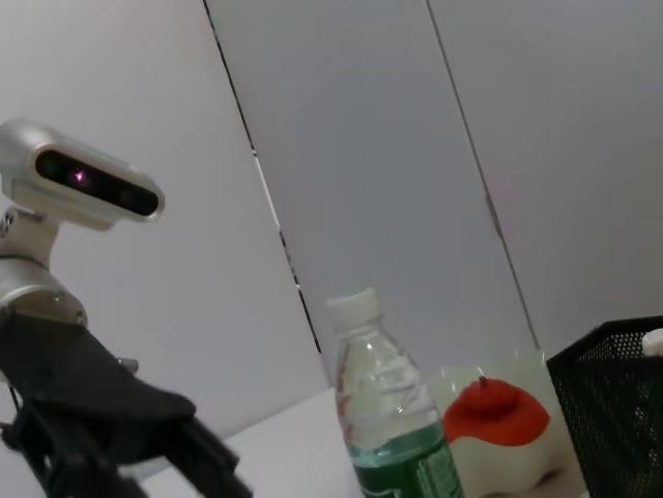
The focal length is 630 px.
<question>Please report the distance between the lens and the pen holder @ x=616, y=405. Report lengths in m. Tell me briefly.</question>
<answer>Around 0.328 m.</answer>
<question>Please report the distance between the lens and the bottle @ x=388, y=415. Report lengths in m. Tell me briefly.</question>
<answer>Around 0.357 m.</answer>
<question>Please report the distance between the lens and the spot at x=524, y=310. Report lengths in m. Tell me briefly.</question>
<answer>Around 0.643 m.</answer>
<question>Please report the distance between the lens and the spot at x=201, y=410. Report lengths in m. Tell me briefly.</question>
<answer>Around 0.862 m.</answer>
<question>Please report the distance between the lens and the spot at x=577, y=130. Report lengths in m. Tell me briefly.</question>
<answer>Around 0.544 m.</answer>
